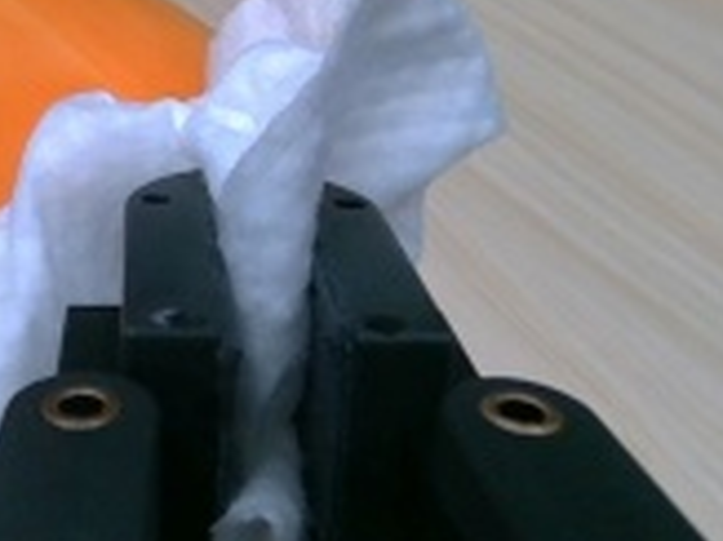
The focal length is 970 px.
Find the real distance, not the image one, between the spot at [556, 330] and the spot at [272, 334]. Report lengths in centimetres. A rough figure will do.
16 centimetres
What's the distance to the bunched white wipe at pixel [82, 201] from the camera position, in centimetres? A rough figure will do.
9 centimetres
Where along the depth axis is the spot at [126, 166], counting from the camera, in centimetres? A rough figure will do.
10 centimetres
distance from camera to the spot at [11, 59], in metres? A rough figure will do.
0.11 metres
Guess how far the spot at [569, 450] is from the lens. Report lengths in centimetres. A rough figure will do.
7 centimetres
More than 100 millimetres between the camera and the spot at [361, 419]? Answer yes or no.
No
